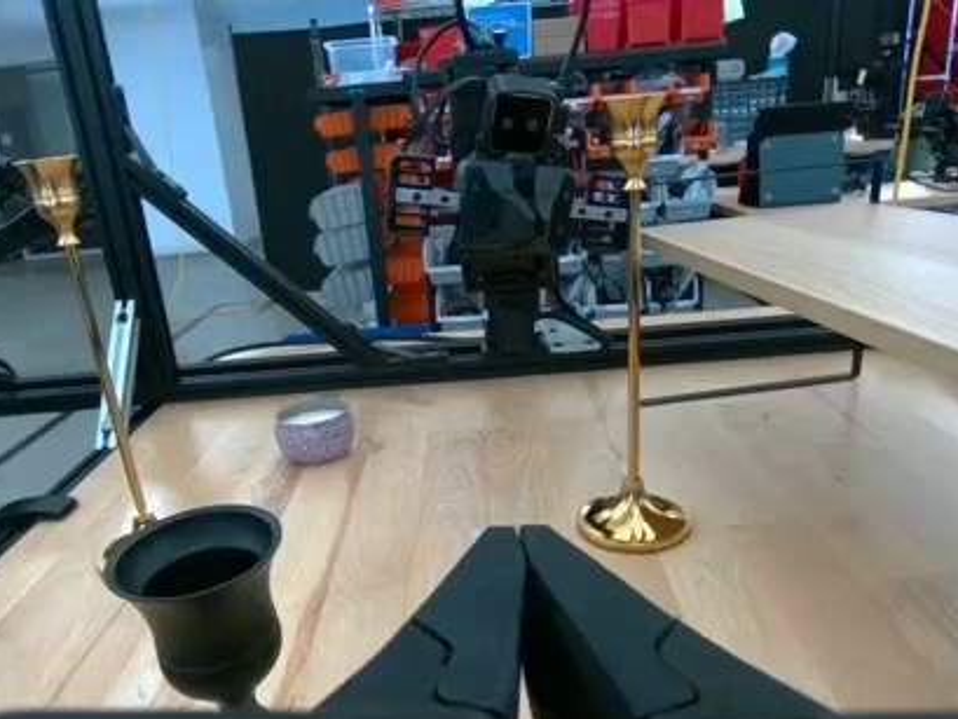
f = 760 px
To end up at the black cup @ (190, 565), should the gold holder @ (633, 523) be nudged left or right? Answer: left
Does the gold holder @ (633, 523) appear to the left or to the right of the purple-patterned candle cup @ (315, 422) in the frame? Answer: right
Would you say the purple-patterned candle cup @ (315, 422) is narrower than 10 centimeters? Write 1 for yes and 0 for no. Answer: 1
